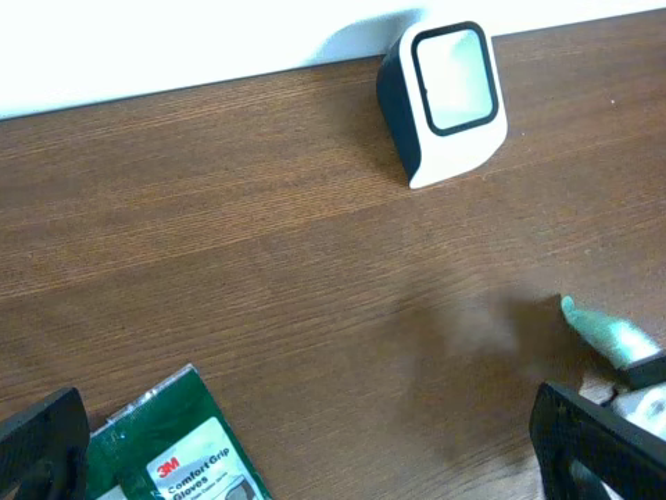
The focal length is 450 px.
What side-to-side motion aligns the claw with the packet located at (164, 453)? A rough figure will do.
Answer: Left: 11 cm.
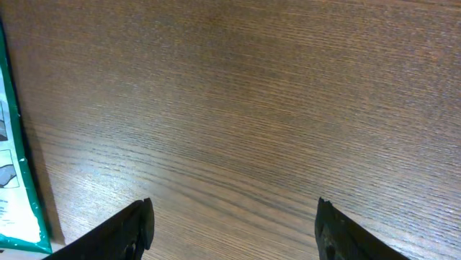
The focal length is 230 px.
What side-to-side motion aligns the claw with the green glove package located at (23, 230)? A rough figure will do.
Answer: Left: 22 cm.
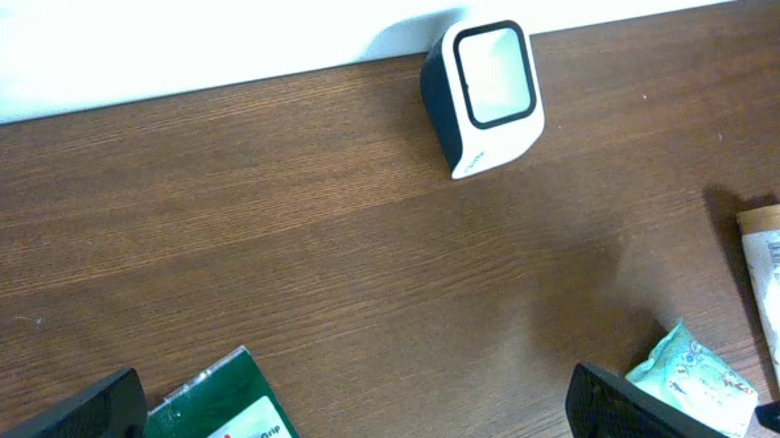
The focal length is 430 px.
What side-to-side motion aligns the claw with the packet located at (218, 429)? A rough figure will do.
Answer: Left: 11 cm.
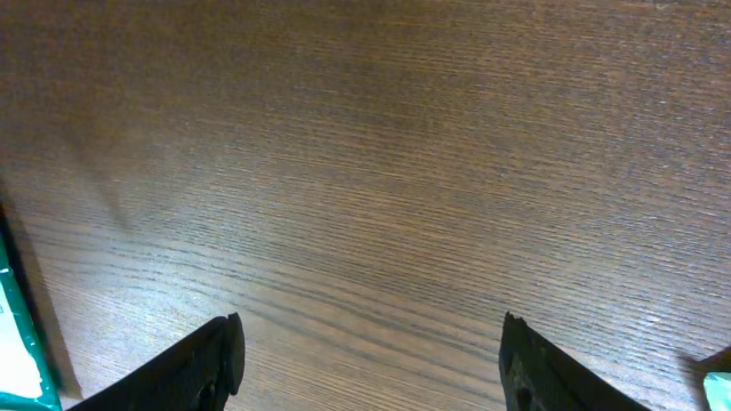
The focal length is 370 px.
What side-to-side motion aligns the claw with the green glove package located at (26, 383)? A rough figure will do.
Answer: Left: 23 cm.
